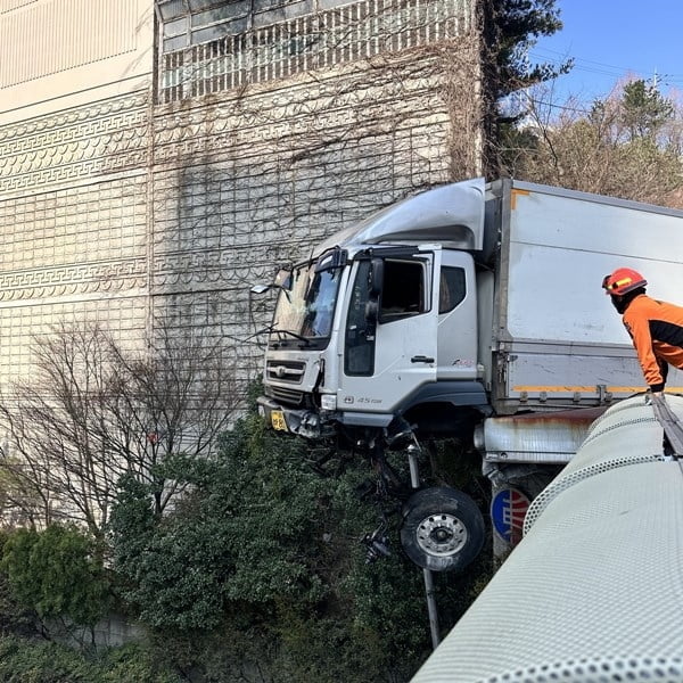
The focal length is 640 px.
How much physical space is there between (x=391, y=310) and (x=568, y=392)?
7.05 ft

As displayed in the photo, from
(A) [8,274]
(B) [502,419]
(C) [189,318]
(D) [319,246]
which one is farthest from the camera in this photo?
(A) [8,274]

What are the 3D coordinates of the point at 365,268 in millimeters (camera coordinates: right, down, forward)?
(260, -780, 6801)

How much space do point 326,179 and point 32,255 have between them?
28.8 feet

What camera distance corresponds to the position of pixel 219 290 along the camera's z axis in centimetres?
1430

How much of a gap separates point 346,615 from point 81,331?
9.53 metres

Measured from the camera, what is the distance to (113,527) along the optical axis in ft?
35.6

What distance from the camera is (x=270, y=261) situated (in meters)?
13.7

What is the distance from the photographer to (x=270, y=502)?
1000cm

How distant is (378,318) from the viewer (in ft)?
22.4

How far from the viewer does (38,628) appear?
12727 mm

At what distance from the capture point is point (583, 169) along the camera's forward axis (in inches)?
503

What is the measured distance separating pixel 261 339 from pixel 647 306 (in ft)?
30.8

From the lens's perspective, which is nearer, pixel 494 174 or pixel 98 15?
pixel 494 174

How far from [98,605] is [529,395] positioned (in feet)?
28.9

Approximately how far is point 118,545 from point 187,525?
4.51ft

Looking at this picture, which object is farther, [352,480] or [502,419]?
[352,480]

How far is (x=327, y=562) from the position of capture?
994 cm

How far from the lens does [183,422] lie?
13.6 m

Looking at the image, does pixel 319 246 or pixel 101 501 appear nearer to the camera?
pixel 319 246

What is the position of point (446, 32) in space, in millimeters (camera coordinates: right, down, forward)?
(1965, -5768, 11953)

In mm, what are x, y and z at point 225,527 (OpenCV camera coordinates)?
(-1797, 2895, 9961)

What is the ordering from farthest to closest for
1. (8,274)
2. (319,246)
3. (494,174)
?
1. (8,274)
2. (494,174)
3. (319,246)
